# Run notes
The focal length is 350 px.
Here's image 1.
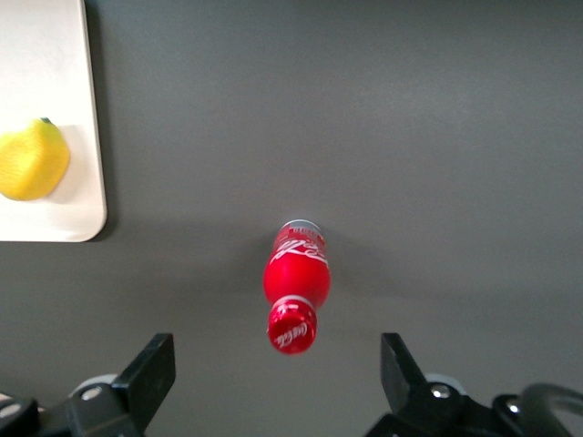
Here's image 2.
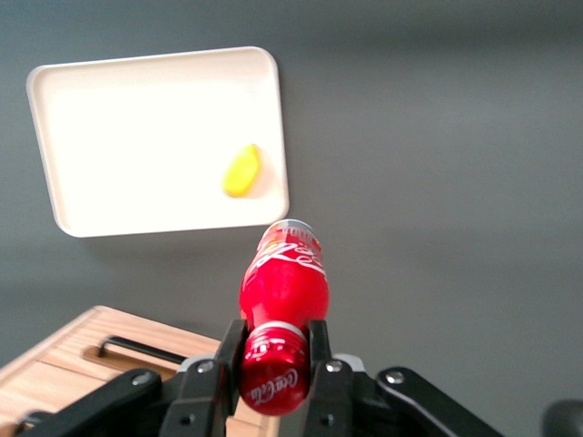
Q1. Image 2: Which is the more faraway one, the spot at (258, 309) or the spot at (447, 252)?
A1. spot at (447, 252)

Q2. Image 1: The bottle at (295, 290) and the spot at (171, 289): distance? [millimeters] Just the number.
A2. 218

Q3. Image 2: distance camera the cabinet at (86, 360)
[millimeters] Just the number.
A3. 475

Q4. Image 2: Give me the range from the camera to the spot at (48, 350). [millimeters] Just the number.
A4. 478

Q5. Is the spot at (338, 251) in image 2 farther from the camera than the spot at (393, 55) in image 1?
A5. Yes.

